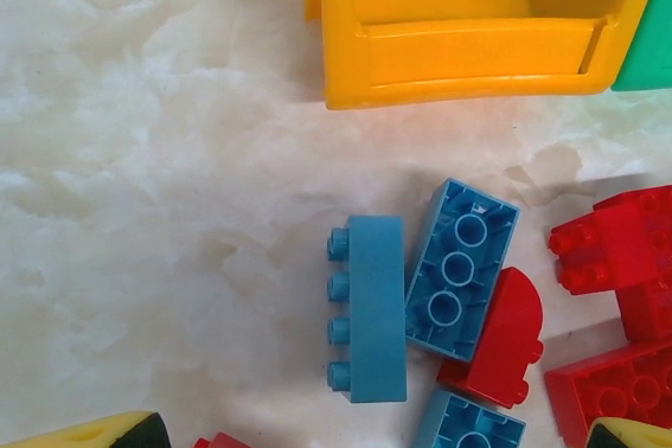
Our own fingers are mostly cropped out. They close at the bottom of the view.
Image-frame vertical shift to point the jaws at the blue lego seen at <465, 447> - down
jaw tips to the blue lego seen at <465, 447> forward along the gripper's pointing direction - 56 millimeters
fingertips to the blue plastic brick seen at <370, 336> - 63 millimeters
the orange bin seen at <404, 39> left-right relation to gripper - right
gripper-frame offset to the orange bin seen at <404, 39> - right: 10 millimeters, up: 73 millimeters, forward: 112 millimeters
